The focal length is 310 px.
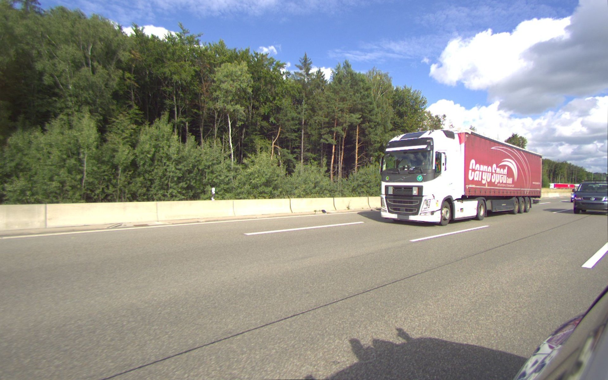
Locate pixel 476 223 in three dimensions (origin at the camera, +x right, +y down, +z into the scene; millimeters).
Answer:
(7284, 1487, 12997)

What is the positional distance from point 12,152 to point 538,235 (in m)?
31.6

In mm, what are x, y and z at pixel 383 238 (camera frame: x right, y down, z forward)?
(2413, 1459, 9098)

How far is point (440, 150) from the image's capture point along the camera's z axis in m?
12.3

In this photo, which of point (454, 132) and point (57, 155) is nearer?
point (454, 132)

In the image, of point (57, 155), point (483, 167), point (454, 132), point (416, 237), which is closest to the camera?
point (416, 237)

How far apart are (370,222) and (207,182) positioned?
965 inches

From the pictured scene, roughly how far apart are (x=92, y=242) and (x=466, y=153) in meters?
14.2

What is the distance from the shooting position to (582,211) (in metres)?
19.7

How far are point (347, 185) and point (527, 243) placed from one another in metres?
35.1

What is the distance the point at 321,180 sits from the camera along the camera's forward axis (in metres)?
41.3

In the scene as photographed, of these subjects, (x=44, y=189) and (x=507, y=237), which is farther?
(x=44, y=189)

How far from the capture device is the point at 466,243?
838cm

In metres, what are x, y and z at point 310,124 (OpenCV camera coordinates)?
(1.95, -10.77, 57.02)

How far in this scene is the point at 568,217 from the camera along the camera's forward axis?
1635 centimetres

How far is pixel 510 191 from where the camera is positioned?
1744 centimetres

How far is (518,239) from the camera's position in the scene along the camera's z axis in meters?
9.04

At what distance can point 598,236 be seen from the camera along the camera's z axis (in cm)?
974

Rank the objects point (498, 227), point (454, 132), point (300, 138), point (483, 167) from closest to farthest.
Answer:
point (498, 227) → point (454, 132) → point (483, 167) → point (300, 138)

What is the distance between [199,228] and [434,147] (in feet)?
30.3

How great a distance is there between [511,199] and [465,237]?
440 inches

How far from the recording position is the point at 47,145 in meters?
22.8

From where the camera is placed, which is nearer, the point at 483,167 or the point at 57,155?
the point at 483,167
